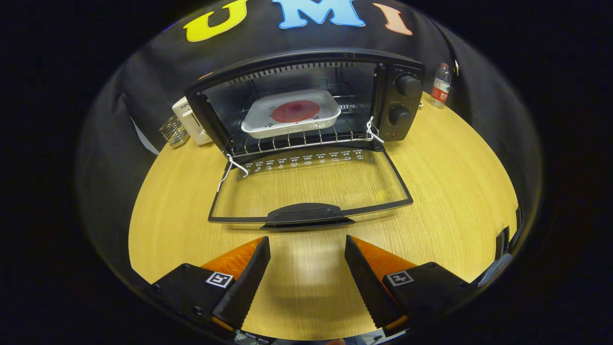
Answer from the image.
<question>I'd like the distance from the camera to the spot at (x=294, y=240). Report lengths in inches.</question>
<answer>Looks like 7 in.</answer>
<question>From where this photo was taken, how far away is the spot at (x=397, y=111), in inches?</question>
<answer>Around 7 in.</answer>
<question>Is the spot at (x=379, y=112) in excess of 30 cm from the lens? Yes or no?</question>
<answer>No</answer>
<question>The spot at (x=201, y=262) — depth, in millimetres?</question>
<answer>That's 149 mm.</answer>
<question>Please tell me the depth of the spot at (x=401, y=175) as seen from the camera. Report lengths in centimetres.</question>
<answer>About 21 cm.</answer>
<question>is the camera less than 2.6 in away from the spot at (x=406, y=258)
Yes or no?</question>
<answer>No</answer>
